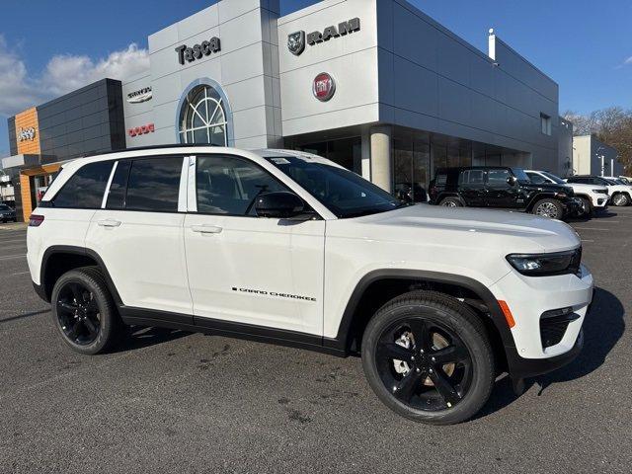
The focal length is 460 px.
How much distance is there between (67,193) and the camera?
4398 mm

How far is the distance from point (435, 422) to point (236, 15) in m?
19.0

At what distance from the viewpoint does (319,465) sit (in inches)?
98.7

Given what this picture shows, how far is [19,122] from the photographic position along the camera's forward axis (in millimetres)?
37562

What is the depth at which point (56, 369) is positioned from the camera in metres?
3.95

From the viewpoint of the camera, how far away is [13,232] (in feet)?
84.9

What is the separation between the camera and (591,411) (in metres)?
2.96

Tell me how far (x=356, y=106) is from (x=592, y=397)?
1477 centimetres

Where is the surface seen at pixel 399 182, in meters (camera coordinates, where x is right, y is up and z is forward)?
(3.90, 2.56, 21.42)

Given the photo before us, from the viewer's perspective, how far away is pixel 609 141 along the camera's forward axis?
79.9 metres

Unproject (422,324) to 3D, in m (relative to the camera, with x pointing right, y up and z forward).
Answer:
(0.66, -0.54, 2.83)

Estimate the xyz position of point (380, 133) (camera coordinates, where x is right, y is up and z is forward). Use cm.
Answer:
(244, 390, 1733)

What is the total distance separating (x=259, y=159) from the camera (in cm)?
351

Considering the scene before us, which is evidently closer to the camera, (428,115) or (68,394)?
(68,394)

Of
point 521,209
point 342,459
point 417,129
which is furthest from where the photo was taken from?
point 417,129

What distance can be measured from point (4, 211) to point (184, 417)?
4312 cm

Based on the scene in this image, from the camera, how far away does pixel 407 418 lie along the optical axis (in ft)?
9.60

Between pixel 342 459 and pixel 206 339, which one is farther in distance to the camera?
pixel 206 339

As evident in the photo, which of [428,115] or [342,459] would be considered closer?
[342,459]

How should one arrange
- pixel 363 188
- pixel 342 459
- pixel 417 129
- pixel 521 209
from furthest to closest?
pixel 417 129 > pixel 521 209 > pixel 363 188 > pixel 342 459

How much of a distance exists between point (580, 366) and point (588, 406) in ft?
2.12

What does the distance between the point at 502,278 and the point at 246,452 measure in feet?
5.81

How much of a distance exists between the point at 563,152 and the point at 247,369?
148 ft
